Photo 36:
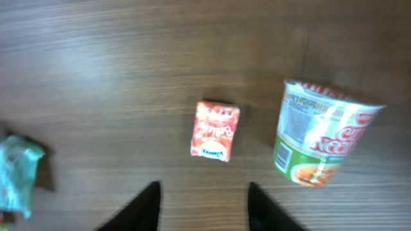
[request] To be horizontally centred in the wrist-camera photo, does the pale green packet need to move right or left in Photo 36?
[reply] Right.
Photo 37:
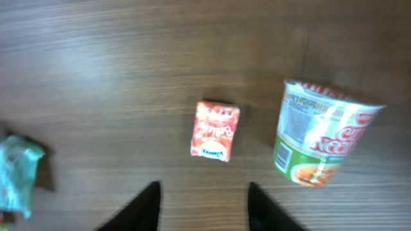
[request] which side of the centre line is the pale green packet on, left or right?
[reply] Left.
